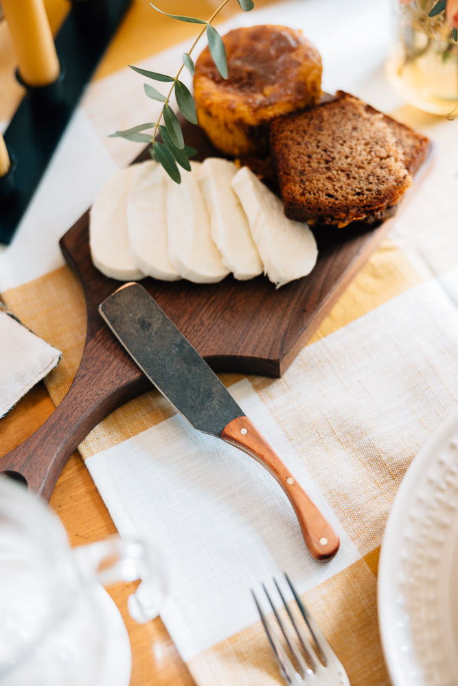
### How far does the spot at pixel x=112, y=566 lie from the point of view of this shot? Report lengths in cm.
about 35.4 centimeters

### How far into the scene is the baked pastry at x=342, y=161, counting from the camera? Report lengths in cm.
about 51.3 centimeters

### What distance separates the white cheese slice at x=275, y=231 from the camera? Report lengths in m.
about 0.502 meters

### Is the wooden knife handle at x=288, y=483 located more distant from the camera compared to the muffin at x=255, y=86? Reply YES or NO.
NO

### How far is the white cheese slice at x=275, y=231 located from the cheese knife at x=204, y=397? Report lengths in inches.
about 4.5 inches

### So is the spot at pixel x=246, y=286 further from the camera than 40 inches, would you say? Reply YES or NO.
NO

